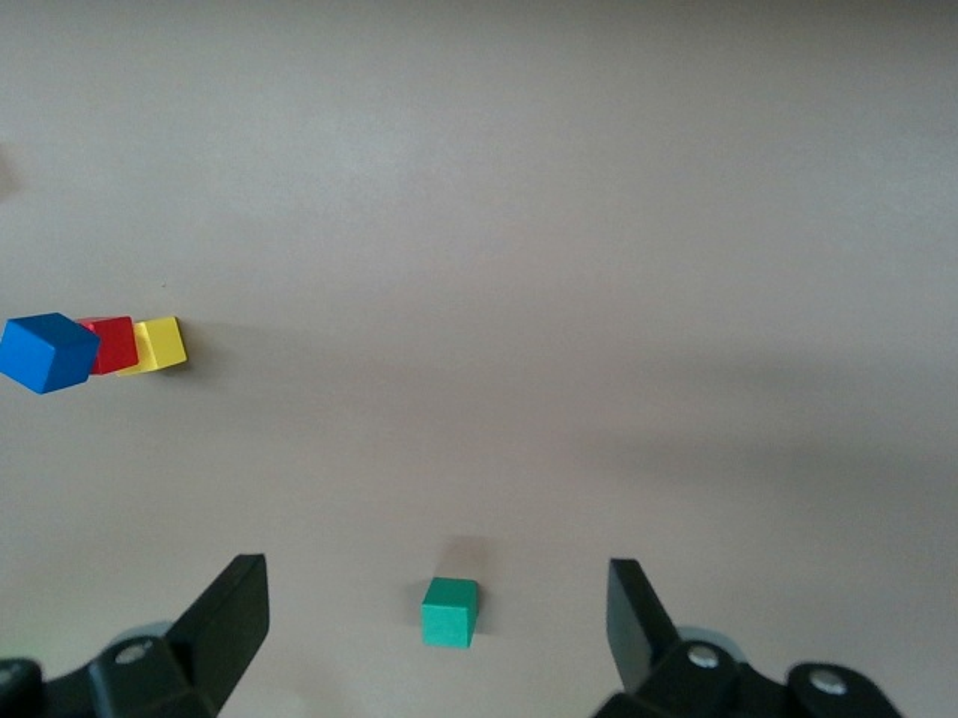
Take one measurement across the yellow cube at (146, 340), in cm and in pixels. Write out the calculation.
True size: about 4.8 cm
Opposite edges: (143, 322), (152, 369)
Size in pixels = sqrt((152 - 143)^2 + (369 - 322)^2) = 48 px
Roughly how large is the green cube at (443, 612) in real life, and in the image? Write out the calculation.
True size: about 5.7 cm
Opposite edges: (421, 610), (476, 615)
Size in pixels = sqrt((476 - 421)^2 + (615 - 610)^2) = 55 px
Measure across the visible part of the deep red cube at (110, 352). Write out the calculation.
True size: about 5.2 cm
Opposite edges: (103, 317), (114, 372)
Size in pixels = sqrt((114 - 103)^2 + (372 - 317)^2) = 56 px
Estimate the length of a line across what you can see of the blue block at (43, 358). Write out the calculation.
True size: about 7.4 cm
Opposite edges: (31, 389), (61, 314)
Size in pixels = sqrt((61 - 31)^2 + (389 - 314)^2) = 81 px
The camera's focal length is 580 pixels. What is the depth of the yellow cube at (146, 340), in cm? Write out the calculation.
Distance = focal length * true size / size in pixels = 580 * 4.8 / 48 = 58.0 cm
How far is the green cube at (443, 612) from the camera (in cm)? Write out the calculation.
Distance = focal length * true size / size in pixels = 580 * 5.7 / 55 = 60.1 cm
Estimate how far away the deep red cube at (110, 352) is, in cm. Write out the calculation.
Distance = focal length * true size / size in pixels = 580 * 5.2 / 56 = 53.9 cm
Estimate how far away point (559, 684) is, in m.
0.645
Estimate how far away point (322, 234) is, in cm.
57.6
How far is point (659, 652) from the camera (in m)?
0.114
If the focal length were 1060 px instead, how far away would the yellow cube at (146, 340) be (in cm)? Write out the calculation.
Distance = focal length * true size / size in pixels = 1060 * 4.8 / 48 = 106.0 cm
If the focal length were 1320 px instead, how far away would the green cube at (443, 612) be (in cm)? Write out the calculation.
Distance = focal length * true size / size in pixels = 1320 * 5.7 / 55 = 136.8 cm
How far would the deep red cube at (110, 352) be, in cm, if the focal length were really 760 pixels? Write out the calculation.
Distance = focal length * true size / size in pixels = 760 * 5.2 / 56 = 70.6 cm
